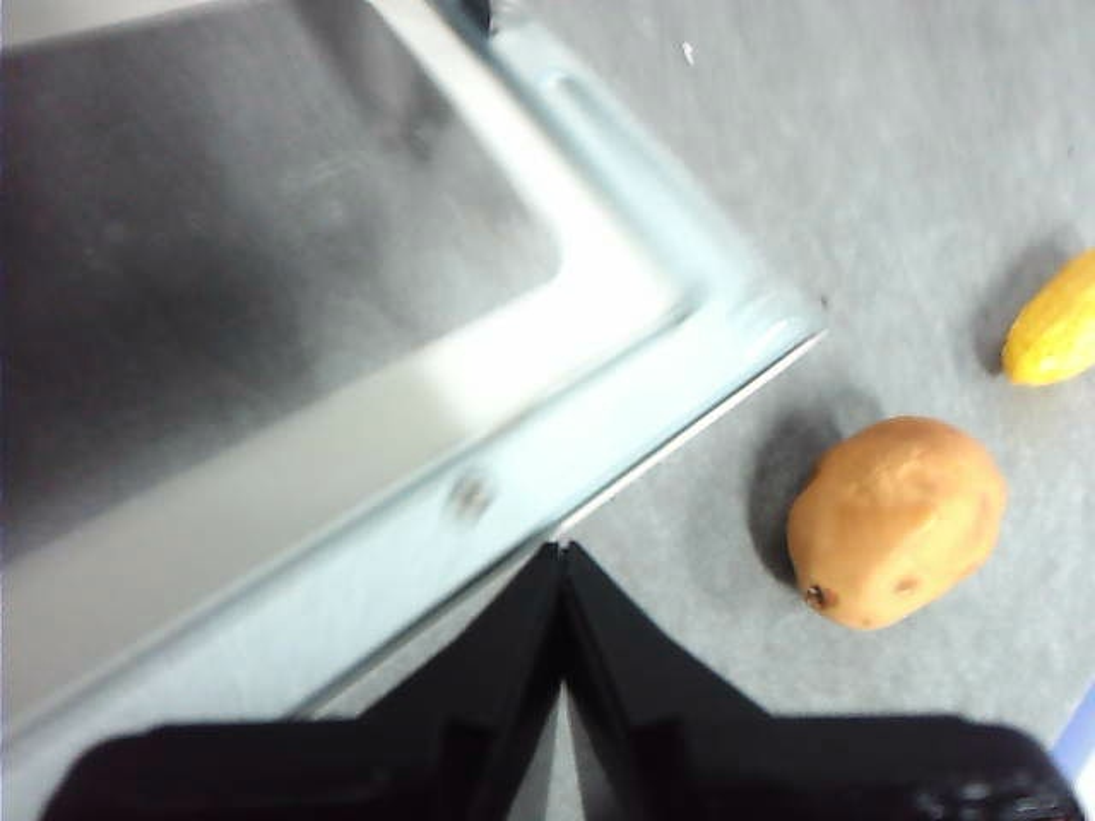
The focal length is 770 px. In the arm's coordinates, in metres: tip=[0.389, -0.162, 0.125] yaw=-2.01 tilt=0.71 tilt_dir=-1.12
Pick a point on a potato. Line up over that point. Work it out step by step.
Potato: at (899, 522)
Going straight down, the gripper lands at: (375, 577)
Error right in the picture ≈ 0.162 m
Error up in the picture ≈ 0.015 m
Picture right, in the arm's axes = (cos(yaw), sin(yaw)) = (cos(-2.01), sin(-2.01)) = (-0.425, -0.905)
Picture up, in the arm's axes = (-sin(yaw), cos(yaw)) = (0.905, -0.425)
Move = error right * picture right + error up * picture up = 0.162 * (-0.425, -0.905) + 0.015 * (0.905, -0.425) = (-0.055, -0.153) m
New position = tip + move = (0.389, -0.162) + (-0.055, -0.153) = (0.334, -0.315) m
Distance to move = sqrt((-0.055)^2 + (-0.153)^2) = 0.163 m
Already lined up (within 0.02 m)? 0.163 >= 0.02, so no
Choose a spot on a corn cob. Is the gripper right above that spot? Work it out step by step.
Corn cob: at (1053, 324)
Going straight down, the gripper lands at: (375, 577)
Error right in the picture ≈ 0.309 m
Error up in the picture ≈ 0.110 m
Picture right, in the arm's axes = (cos(yaw), sin(yaw)) = (cos(-2.01), sin(-2.01)) = (-0.425, -0.905)
Picture up, in the arm's axes = (-sin(yaw), cos(yaw)) = (0.905, -0.425)
Move = error right * picture right + error up * picture up = 0.309 * (-0.425, -0.905) + 0.110 * (0.905, -0.425) = (-0.032, -0.326) m
New position = tip + move = (0.389, -0.162) + (-0.032, -0.326) = (0.357, -0.488) m
Distance to move = sqrt((-0.032)^2 + (-0.326)^2) = 0.328 m
Lined up (within 0.02 m)? 0.328 >= 0.02, so no
